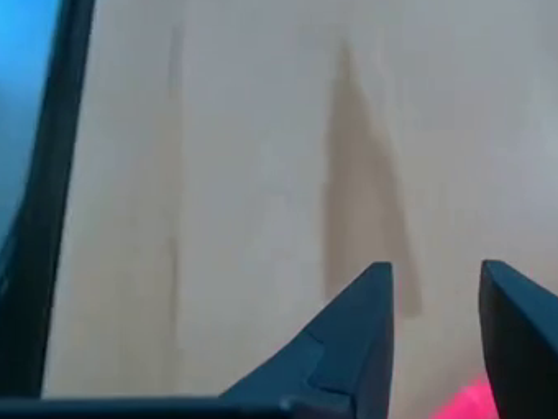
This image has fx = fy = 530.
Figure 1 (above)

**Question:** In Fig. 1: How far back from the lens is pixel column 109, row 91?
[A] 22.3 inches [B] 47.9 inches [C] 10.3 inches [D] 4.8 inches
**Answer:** [C]

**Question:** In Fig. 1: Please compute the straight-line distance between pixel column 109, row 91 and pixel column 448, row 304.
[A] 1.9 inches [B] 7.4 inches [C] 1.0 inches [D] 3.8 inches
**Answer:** [B]

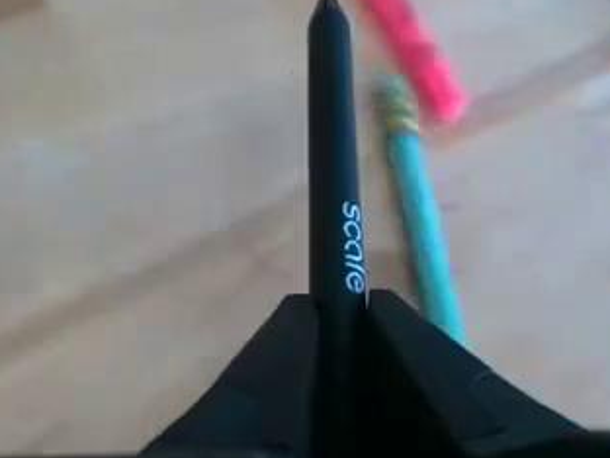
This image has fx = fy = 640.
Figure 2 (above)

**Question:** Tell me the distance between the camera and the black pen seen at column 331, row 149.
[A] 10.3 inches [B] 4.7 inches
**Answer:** [B]

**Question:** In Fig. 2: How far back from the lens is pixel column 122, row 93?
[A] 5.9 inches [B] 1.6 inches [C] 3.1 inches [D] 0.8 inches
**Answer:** [A]

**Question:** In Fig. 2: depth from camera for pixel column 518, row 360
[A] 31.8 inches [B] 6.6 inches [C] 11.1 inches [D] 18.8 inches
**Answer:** [B]

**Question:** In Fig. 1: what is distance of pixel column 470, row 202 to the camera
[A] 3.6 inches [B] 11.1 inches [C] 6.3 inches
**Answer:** [C]

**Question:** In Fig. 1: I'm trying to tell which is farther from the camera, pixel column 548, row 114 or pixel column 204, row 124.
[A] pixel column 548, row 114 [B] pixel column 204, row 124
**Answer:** [B]

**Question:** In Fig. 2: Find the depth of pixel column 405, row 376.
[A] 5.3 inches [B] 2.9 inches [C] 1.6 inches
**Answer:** [B]

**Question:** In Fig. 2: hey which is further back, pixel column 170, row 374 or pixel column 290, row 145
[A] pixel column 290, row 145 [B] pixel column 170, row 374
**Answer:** [A]

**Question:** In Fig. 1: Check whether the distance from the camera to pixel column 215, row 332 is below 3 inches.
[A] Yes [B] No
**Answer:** [B]

